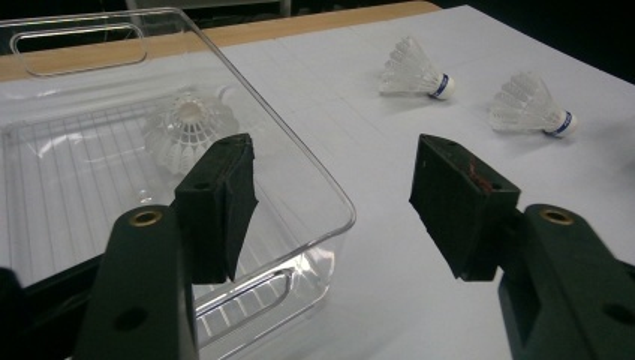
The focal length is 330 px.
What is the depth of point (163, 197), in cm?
23.1
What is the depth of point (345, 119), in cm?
32.3
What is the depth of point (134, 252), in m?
0.063
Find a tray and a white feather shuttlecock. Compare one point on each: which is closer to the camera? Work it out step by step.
Tray: at (104, 66), depth: about 33.8 cm
White feather shuttlecock: at (195, 120), depth: about 26.7 cm
Comparison: 26.7 < 33.8
Closer: white feather shuttlecock
